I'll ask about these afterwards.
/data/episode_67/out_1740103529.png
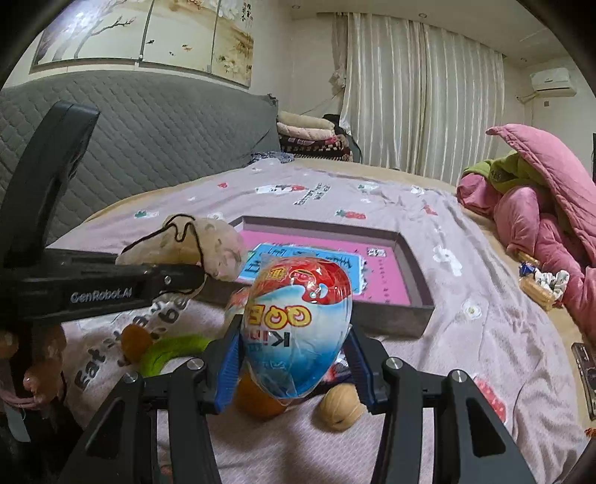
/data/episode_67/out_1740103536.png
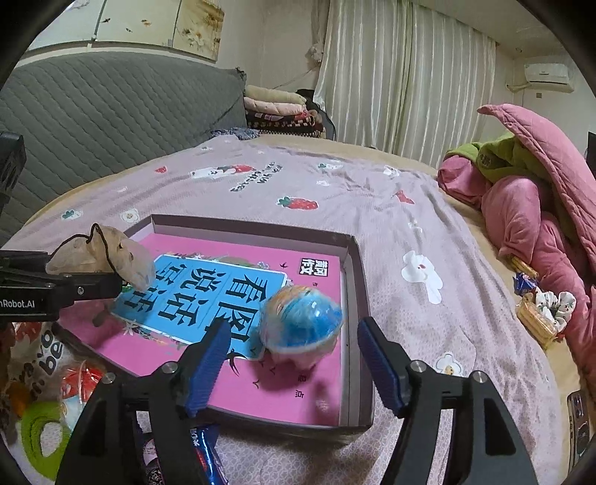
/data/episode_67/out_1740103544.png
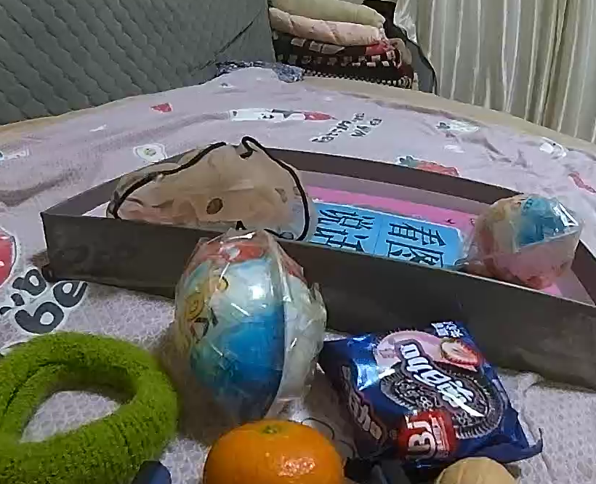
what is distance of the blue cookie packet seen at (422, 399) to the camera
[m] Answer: about 0.124 m
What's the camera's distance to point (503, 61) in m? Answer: about 2.405 m
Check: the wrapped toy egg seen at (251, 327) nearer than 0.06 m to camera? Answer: nope
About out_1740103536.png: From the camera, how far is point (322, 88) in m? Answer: about 2.030 m
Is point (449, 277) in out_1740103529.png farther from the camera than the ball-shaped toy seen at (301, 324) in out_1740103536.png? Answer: yep
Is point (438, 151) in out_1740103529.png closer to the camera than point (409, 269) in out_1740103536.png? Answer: nope
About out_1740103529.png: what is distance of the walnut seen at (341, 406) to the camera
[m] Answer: about 0.128 m
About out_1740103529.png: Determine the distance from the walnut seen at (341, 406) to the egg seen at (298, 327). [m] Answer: about 0.089 m
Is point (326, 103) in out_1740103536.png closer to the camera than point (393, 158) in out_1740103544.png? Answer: nope
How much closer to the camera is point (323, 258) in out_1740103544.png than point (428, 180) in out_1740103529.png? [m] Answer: 1.062 m
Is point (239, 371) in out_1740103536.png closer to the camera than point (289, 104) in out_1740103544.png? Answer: yep
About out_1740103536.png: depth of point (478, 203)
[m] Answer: about 0.584 m
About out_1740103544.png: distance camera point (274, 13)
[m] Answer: about 1.859 m
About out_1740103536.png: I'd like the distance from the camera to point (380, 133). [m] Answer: about 2.206 m
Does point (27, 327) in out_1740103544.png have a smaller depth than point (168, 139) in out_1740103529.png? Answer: yep
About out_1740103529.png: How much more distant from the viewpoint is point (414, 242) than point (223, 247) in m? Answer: about 0.258 m
